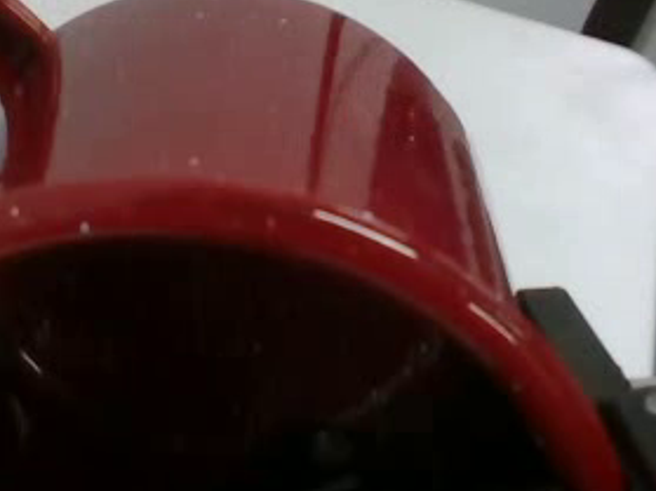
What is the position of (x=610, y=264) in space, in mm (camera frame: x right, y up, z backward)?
(118, -8, -600)

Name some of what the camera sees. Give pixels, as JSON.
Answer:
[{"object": "red mug", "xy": [236, 113]}]

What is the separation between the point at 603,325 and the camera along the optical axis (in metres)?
0.579

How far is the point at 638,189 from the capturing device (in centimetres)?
62.9

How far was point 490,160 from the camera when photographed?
0.622m

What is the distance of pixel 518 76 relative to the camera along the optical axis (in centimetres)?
65.8

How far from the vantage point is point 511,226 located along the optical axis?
60.1 cm

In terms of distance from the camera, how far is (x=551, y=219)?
608 mm

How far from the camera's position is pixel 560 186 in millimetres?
621

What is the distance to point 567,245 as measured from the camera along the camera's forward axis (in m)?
0.601
